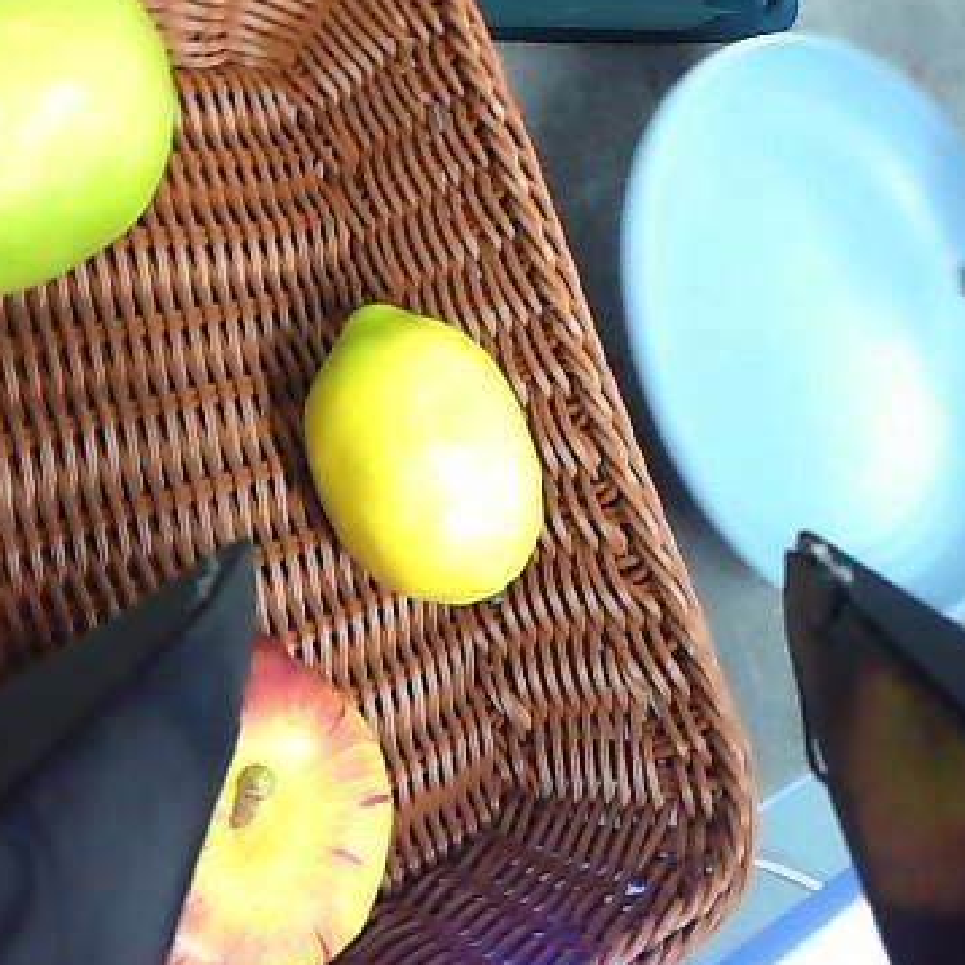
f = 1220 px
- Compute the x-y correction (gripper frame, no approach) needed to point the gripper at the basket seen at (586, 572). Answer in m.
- right 0.017 meters, down 0.107 meters
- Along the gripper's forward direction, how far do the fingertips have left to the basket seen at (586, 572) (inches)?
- 6.9 inches
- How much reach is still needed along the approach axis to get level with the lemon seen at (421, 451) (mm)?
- 150 millimeters
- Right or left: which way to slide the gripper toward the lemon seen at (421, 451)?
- left
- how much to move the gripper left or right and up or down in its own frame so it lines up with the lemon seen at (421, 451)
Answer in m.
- left 0.025 meters, down 0.058 meters
